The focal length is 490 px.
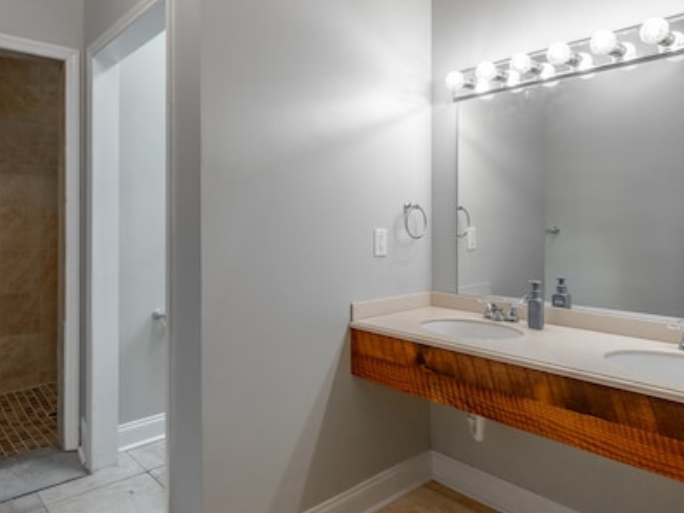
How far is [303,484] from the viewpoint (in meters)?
1.90

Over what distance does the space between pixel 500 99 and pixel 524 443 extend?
1.45 metres

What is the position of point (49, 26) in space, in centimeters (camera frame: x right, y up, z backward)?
(-144, 113, -228)

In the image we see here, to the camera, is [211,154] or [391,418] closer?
[211,154]

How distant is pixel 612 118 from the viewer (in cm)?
186

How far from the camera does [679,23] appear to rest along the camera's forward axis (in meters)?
1.66

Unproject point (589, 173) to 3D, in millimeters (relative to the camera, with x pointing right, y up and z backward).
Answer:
(960, 327, -1934)

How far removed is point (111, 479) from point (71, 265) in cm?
105

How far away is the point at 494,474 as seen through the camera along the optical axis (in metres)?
2.21

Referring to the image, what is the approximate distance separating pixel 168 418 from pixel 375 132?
139cm

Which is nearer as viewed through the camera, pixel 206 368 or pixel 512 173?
pixel 206 368

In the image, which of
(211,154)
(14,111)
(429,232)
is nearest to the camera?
(211,154)

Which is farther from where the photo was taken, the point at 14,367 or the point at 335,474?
the point at 14,367

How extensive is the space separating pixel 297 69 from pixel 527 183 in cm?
108

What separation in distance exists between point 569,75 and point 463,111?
462 mm

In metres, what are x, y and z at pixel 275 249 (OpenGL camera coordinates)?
(-0.24, 0.03, -1.75)

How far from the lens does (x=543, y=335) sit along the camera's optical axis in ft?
6.04

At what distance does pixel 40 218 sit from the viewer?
11.4 ft

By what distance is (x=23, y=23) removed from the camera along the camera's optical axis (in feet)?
7.23

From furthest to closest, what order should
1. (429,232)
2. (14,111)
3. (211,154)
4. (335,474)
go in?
(14,111)
(429,232)
(335,474)
(211,154)

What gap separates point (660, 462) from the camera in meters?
1.31

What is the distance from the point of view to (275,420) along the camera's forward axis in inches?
70.8

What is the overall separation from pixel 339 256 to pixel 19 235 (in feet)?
8.80
